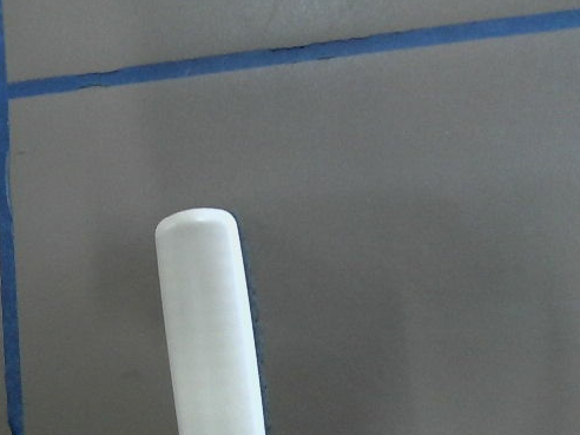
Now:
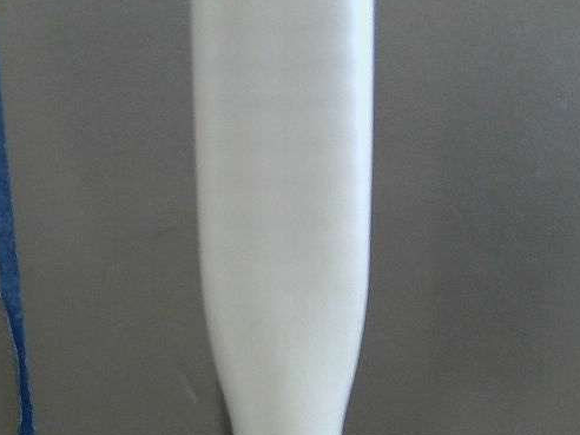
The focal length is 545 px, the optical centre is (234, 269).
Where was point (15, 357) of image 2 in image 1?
out of view
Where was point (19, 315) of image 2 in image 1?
[20, 434]
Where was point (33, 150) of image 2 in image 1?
[37, 309]
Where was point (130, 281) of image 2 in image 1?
[105, 409]
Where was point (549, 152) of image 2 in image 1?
[420, 320]
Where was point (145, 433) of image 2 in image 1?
out of view
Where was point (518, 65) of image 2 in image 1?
[393, 255]
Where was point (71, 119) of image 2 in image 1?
[65, 287]
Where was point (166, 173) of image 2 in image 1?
[134, 329]
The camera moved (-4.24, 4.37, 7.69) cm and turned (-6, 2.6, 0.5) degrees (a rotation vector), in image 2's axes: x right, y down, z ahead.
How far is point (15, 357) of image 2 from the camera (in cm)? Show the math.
In image 1: out of view, so can't triangulate
Estimated depth ≈ 24.9 cm
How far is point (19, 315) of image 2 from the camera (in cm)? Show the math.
In image 1: (20, 434)
Lens distortion: small
With the camera's turn undone = (20, 434) rotated by (6, -2.6, -0.5) degrees = (-2, 378)
Disparity in y = 378 - 315 = 63 px
Pixels from centre = 378 - 269 = 109 px
Depth = (focal length × move down - pixels from centre × move ahead) / disparity = (545 × 4.37 - 109 × 7.69) / 63 = (2381.65 - 838.21) / 63 = 1543.44 / 63 = 24.5 cm
